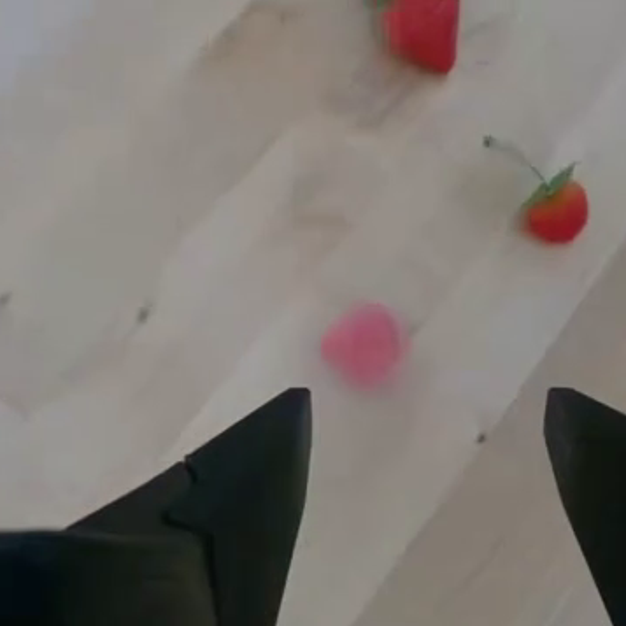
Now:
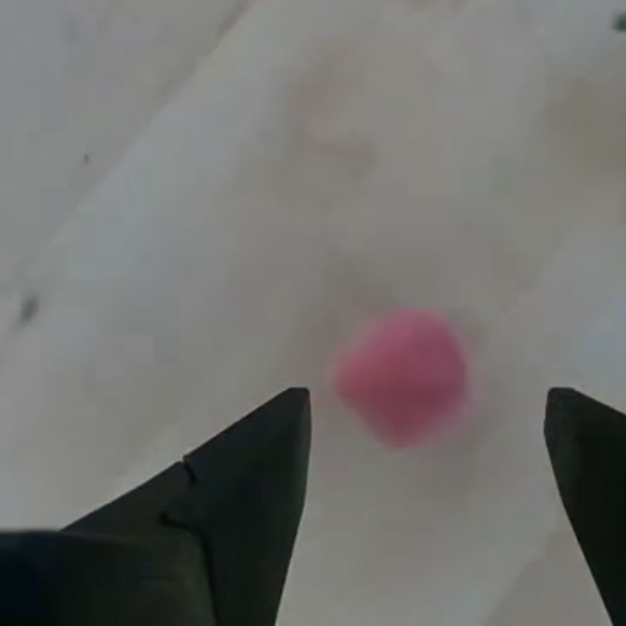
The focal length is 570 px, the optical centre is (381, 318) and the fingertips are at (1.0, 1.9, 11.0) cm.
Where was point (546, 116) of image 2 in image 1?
[447, 195]
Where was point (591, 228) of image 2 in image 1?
[481, 260]
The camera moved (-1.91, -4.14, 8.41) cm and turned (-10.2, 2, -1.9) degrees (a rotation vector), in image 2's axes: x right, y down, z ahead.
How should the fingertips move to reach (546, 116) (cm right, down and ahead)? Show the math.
In image 1: (447, 195)
Lens distortion: small
Corrected for the turn = (447, 195) rotated by (10.2, -2, 1.9) degrees = (436, 86)
Parallax in x = 436 - 546 = -110 px
Pixels from centre = 436 - 381 = 55 px
Depth = (focal length × move right - pixels from centre × move ahead) / parallax = (570 × (-1.91) - 55 × 8.41) / (-110) = (-1088.7 - 462.55) / (-110) = -1551.25 / (-110) = 14.1 cm
Right of the camera = (x - centre x) × depth / focal length = (546 - 381) × 14.1 / 570 = 4.1 cm
Down from the camera = (y - centre y) × depth / focal length = (116 - 318) × 14.1 / 570 = -5.0 cm
Offset = (right, down, depth) - fingertips = (4.1, -5.0, 14.1) - (1.0, 1.9, 11.0) = (3.1, -6.9, 3.1) cm
Would the fingertips close on that exact spot? no
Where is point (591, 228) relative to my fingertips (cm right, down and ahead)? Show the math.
In image 1: (481, 260)
Lens distortion: small
Corrected for the turn = (481, 260) rotated by (10.2, -2, 1.9) degrees = (467, 158)
Parallax in x = 467 - 591 = -124 px
Pixels from centre = 467 - 381 = 86 px
Depth = (focal length × move right - pixels from centre × move ahead) / parallax = (570 × (-1.91) - 86 × 8.41) / (-124) = (-1088.7 - 723.26) / (-124) = -1811.96 / (-124) = 14.6 cm
Right of the camera = (x - centre x) × depth / focal length = (591 - 381) × 14.6 / 570 = 5.4 cm
Down from the camera = (y - centre y) × depth / focal length = (228 - 318) × 14.6 / 570 = -2.3 cm
Offset = (right, down, depth) - fingertips = (5.4, -2.3, 14.6) - (1.0, 1.9, 11.0) = (4.4, -4.2, 3.6) cm
Would the fingertips close on that exact spot? no
